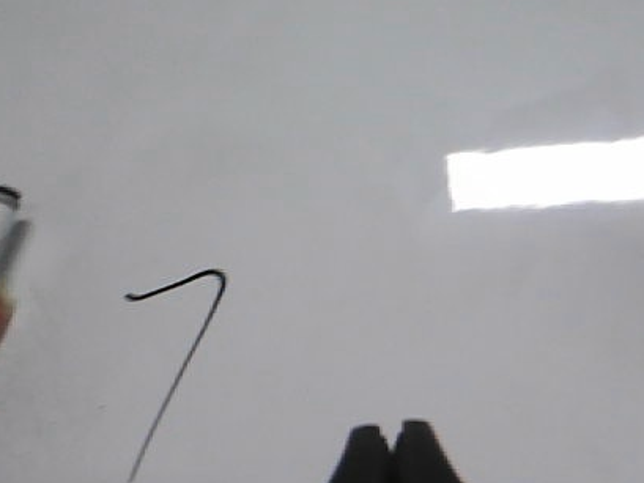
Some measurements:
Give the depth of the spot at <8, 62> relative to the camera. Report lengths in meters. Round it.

0.49 meters.

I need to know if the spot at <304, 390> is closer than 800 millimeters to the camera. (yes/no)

Yes.

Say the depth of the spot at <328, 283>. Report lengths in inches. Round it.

14 inches.

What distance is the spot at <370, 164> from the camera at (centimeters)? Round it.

38 centimeters.

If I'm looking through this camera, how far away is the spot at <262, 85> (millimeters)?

423 millimeters.

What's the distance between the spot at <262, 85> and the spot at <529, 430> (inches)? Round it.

9 inches.

